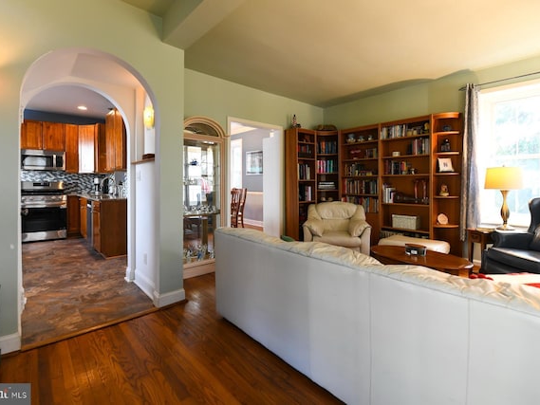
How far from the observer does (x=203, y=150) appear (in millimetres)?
3839

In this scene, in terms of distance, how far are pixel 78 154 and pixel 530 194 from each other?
792cm

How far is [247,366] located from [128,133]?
2926 millimetres

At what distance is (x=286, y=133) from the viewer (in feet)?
16.2

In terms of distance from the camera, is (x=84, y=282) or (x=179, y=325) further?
(x=84, y=282)

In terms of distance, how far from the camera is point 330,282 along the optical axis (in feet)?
4.62

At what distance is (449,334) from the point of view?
1.02 m

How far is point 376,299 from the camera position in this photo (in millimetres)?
1223

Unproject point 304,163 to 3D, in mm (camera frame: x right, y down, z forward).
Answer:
(621, -711, 5124)

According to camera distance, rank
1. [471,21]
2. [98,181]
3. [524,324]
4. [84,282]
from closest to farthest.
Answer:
[524,324] → [471,21] → [84,282] → [98,181]

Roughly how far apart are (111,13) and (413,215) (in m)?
4.49

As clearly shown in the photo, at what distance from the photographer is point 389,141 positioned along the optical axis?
185 inches

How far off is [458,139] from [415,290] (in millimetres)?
3868

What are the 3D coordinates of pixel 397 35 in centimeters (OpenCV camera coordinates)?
(131, -172, 290)

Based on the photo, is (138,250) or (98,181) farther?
(98,181)

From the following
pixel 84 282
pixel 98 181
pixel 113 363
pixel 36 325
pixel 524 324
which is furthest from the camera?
pixel 98 181

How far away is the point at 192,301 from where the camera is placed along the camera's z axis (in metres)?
2.79

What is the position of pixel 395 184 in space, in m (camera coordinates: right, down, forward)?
(2.10, -0.30, 4.73)

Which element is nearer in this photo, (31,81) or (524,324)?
(524,324)

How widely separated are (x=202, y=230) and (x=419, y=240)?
291 centimetres

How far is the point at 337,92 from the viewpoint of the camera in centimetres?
467

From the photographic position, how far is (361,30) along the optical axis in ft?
9.16

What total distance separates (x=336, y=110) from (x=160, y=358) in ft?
16.4
